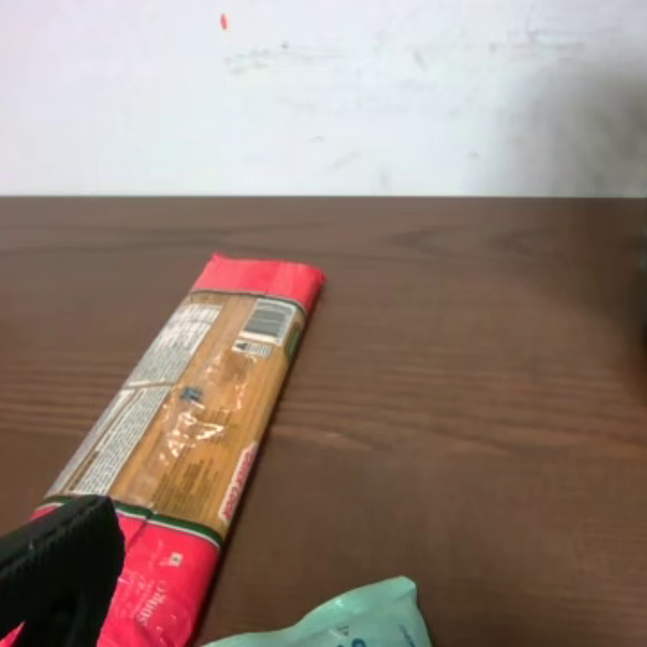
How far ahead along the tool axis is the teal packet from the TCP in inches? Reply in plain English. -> Looking down the gripper's axis, the fingertips are behind the teal packet by 2.8 inches.
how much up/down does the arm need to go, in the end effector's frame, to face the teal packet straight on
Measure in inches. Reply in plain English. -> From the hand camera's perspective, the teal packet is offset from the gripper centerline by 4.6 inches down.
